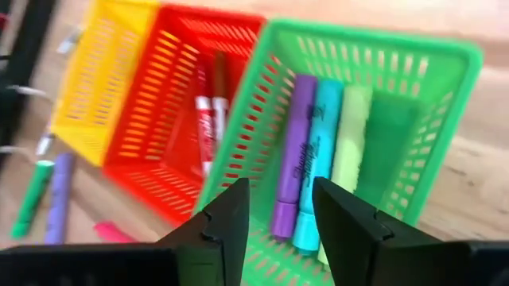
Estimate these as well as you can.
Operator: The green basket near (x=419, y=71) would linger in the frame longest under a pan in which direction, right or left?
Robot: right
Operator: Turning the picture 90 degrees anticlockwise into portrait, which half would hold the yellow basket near (x=101, y=68), the bottom or top?
Robot: bottom
Operator: Which way should the red basket near (x=153, y=163) be pushed to move it toward the middle of the photo, right or left?
Robot: right
Operator: With sorted(objs, key=lambda o: o.x), would the red basket near (x=153, y=163) appear after or before a detection at the image's centre column?
Robot: before
